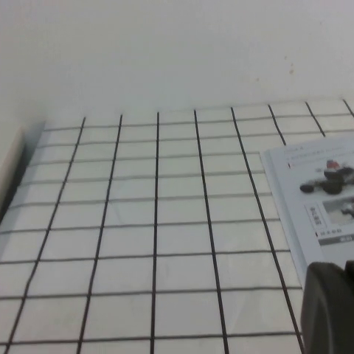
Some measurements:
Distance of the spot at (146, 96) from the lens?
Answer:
57.5 cm.
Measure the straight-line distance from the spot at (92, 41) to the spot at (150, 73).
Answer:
7.8 cm.
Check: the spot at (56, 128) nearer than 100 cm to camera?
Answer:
Yes.
